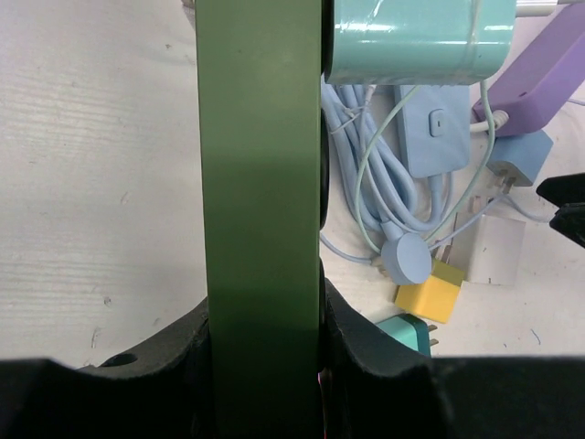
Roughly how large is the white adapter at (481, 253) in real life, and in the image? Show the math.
Physical size ≈ 5.4 cm
Endpoints: (477, 283), (488, 216)
Size in the image = sqrt((488 - 477)^2 + (283 - 216)^2) = 68 px
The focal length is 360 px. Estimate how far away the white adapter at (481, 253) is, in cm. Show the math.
Distance from the camera = focal length * physical size / size in the image = 360 * 5.4 / 68 = 28.6 cm
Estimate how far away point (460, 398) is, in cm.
3.1
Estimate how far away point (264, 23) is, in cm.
7.6
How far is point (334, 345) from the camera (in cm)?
8.3
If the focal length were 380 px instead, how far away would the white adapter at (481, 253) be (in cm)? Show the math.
Distance from the camera = focal length * physical size / size in the image = 380 * 5.4 / 68 = 30.2 cm
